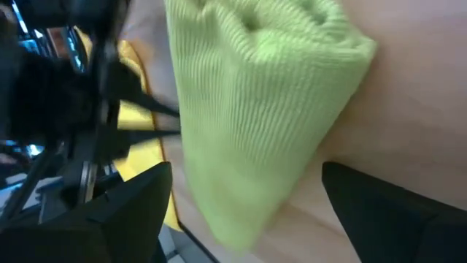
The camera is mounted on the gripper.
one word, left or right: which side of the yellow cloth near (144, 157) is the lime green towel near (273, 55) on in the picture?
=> right
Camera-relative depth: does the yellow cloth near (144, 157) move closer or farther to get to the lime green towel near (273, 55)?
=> closer
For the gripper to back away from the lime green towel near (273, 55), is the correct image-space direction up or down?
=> down
